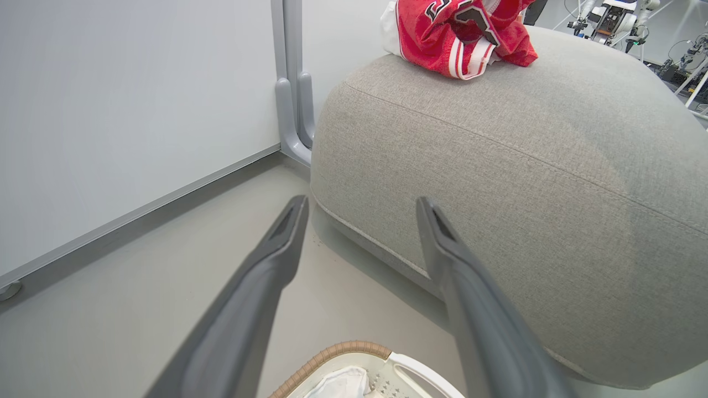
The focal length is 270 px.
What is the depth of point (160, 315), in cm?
41.9
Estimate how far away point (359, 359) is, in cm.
29.0
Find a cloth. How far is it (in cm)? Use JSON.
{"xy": [448, 35], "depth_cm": 32.6}
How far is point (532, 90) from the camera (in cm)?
33.4
